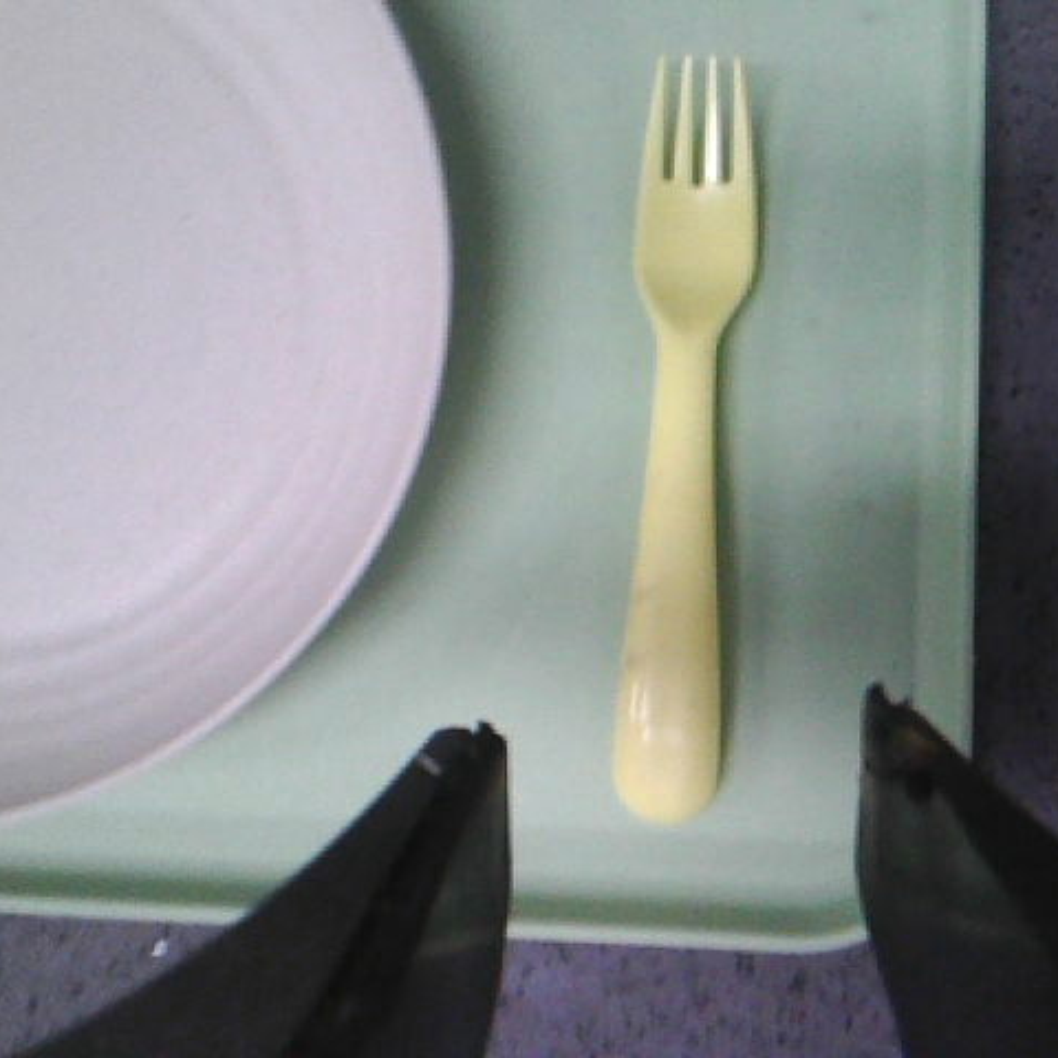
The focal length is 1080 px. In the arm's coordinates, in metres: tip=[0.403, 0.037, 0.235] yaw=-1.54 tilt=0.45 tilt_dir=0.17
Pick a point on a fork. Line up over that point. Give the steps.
Fork: at (695, 221)
Going straight down, the gripper lands at: (716, 698)
Error right in the image ≈ -0.002 m
Error up in the image ≈ 0.101 m
Image right, in the arm's axes = (cos(yaw), sin(yaw)) = (cos(-1.54), sin(-1.54)) = (0.031, -1.000)
Image up, in the arm's axes = (-sin(yaw), cos(yaw)) = (1.000, 0.031)
Move = error right × image right + error up × image up = -0.002 × (0.031, -1.000) + 0.101 × (1.000, 0.031) = (0.101, 0.005) m
Target = tip + move = (0.403, 0.037) + (0.101, 0.005) = (0.504, 0.042) m
Length of the move = √(0.101² + 0.005²) = 0.101 m
Lined up before moving (within 0.02 m)? 0.101 ≥ 0.02, so no
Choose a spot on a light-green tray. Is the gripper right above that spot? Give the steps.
Light-green tray: at (483, 616)
Going straight down, the gripper lands at: (716, 698)
Error right in the image ≈ -0.050 m
Error up in the image ≈ 0.020 m
Image right, in the arm's axes = (cos(yaw), sin(yaw)) = (cos(-1.54), sin(-1.54)) = (0.031, -1.000)
Image up, in the arm's axes = (-sin(yaw), cos(yaw)) = (1.000, 0.031)
Move = error right × image right + error up × image up = -0.050 × (0.031, -1.000) + 0.020 × (1.000, 0.031) = (0.018, 0.051) m
Target = tip + move = (0.403, 0.037) + (0.018, 0.051) = (0.421, 0.088) m
Length of the move = √(0.018² + 0.051²) = 0.054 m
Lined up (within 0.02 m)? 0.054 ≥ 0.02, so no
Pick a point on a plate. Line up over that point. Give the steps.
Plate: at (206, 214)
Going straight down, the gripper lands at: (716, 698)
Error right in the image ≈ -0.109 m
Error up in the image ≈ 0.108 m
Image right, in the arm's axes = (cos(yaw), sin(yaw)) = (cos(-1.54), sin(-1.54)) = (0.031, -1.000)
Image up, in the arm's axes = (-sin(yaw), cos(yaw)) = (1.000, 0.031)
Move = error right × image right + error up × image up = -0.109 × (0.031, -1.000) + 0.108 × (1.000, 0.031) = (0.105, 0.112) m
Target = tip + move = (0.403, 0.037) + (0.105, 0.112) = (0.508, 0.149) m
Length of the move = √(0.105² + 0.112²) = 0.154 m
Lined up before moving (within 0.02 m)? 0.154 ≥ 0.02, so no
